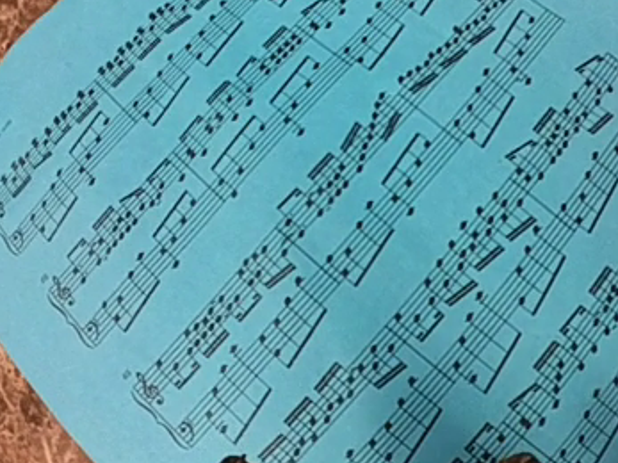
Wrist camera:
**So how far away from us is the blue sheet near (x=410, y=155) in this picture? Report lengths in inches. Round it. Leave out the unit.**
6

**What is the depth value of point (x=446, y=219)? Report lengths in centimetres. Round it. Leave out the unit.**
16

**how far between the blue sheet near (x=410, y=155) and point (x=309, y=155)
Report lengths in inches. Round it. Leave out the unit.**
1

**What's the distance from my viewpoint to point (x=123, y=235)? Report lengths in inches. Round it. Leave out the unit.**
7

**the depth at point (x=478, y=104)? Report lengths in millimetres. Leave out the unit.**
164

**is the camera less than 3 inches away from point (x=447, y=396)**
nope

